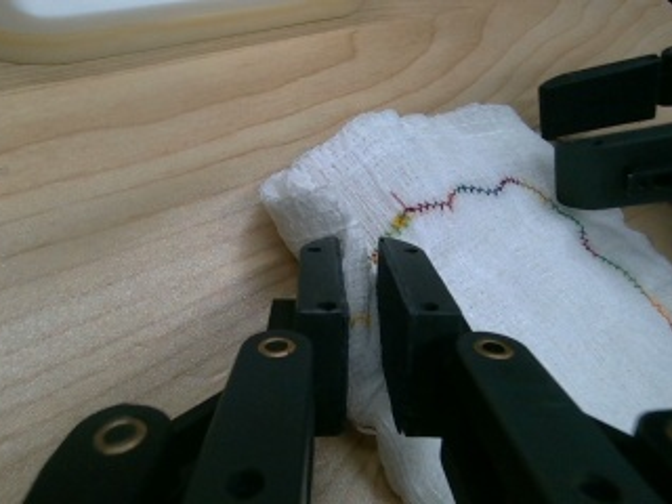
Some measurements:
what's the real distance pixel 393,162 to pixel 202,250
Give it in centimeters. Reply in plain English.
The actual distance between pixel 393,162 and pixel 202,250 is close to 5.2 cm.

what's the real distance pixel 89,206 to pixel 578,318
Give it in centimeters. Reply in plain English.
The actual distance between pixel 89,206 and pixel 578,318 is close to 12.2 cm.

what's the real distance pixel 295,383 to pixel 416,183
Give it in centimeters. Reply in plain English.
The actual distance between pixel 295,383 and pixel 416,183 is close to 6.7 cm.

